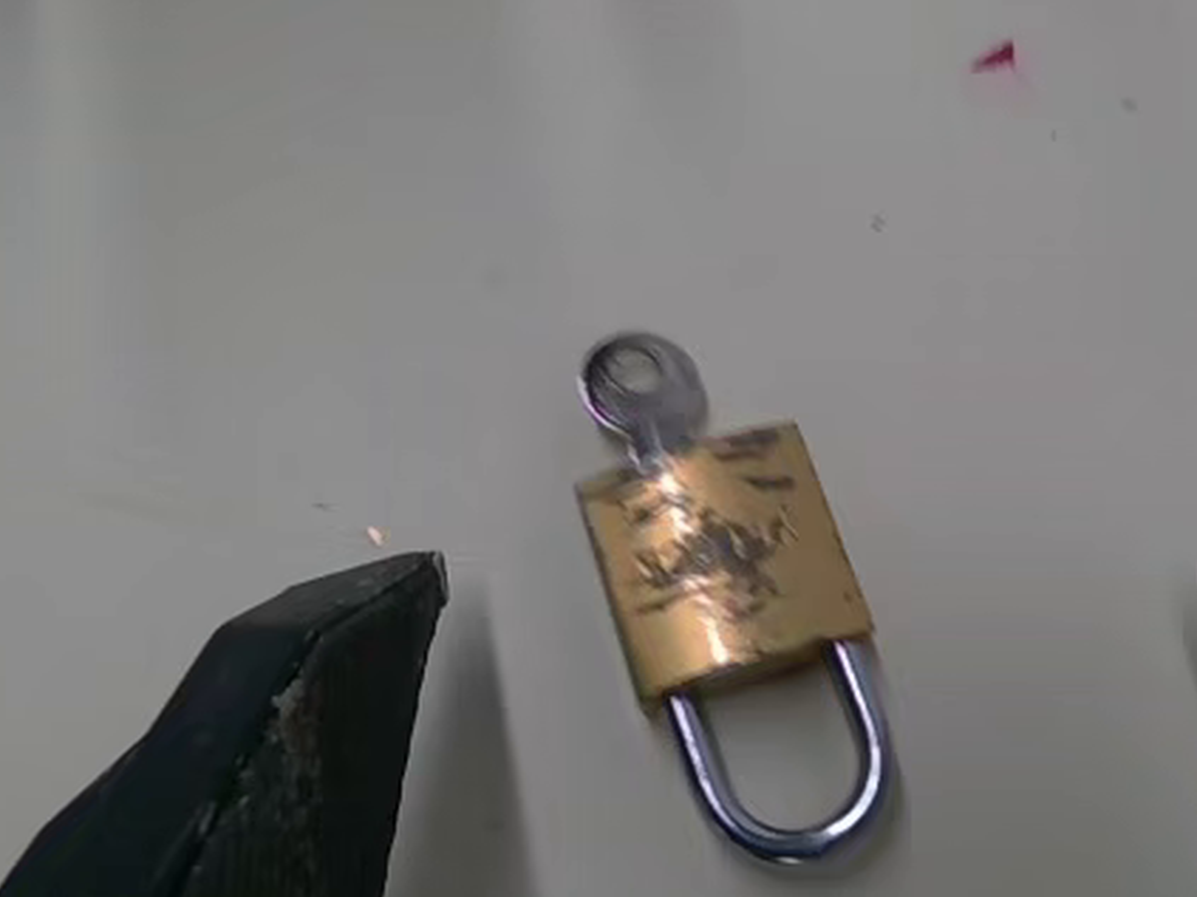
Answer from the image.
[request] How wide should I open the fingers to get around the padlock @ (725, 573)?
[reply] Best guess: 2.3 cm.
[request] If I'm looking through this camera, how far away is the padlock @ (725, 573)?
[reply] The padlock @ (725, 573) sits about 10.4 cm away.
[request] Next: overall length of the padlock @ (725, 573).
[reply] I'd say 5.7 cm.
